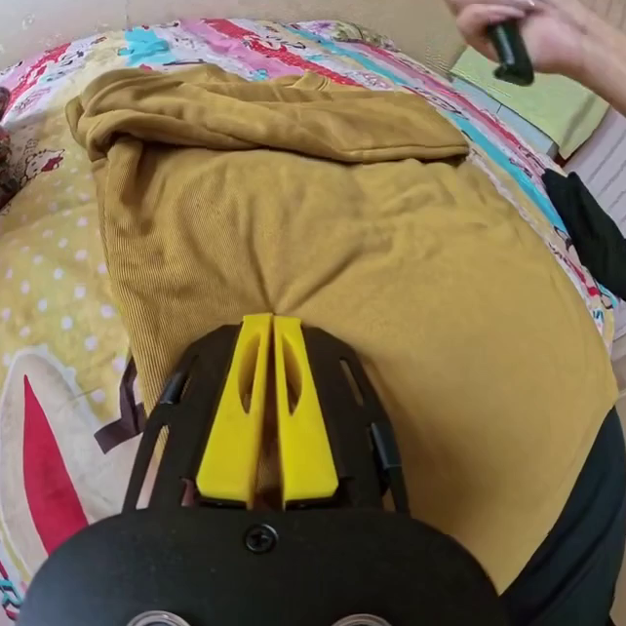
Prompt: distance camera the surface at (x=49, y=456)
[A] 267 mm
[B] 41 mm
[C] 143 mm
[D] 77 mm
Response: [D] 77 mm

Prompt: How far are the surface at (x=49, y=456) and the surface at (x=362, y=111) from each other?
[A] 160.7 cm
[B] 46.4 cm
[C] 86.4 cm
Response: [B] 46.4 cm

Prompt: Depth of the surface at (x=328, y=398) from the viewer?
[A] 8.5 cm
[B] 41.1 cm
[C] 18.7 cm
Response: [A] 8.5 cm

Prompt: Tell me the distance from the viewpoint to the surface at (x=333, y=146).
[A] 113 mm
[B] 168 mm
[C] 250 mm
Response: [C] 250 mm

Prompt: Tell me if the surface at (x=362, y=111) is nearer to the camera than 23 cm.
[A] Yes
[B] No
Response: [B] No

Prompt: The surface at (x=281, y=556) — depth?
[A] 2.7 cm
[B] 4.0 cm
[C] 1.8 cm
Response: [B] 4.0 cm

